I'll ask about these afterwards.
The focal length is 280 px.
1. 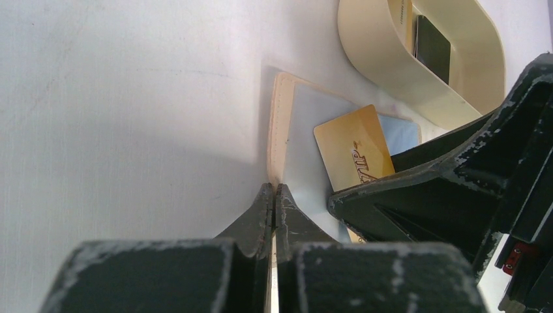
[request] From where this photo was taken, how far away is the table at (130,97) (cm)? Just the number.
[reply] 11.9
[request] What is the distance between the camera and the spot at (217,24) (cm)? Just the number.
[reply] 14.4
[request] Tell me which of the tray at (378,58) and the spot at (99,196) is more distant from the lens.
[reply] tray at (378,58)
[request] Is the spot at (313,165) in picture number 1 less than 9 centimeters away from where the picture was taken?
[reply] No
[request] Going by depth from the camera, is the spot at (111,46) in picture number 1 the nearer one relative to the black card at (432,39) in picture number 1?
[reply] Yes
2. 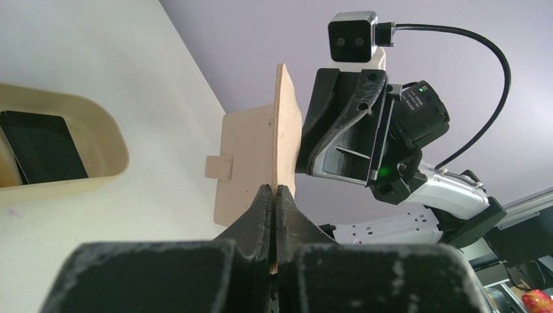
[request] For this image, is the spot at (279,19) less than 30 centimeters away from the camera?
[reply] No
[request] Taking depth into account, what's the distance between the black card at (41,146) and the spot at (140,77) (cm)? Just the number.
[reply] 25.7
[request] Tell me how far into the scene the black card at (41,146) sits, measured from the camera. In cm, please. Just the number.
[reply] 28.0
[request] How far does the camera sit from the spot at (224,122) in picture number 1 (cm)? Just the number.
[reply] 14.2
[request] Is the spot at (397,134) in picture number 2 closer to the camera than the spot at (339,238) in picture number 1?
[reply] No
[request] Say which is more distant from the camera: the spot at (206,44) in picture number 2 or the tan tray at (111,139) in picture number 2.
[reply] spot at (206,44) in picture number 2
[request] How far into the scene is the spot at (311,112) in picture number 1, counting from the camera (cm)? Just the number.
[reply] 17.3
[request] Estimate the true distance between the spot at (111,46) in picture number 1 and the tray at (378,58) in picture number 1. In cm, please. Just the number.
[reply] 15.0
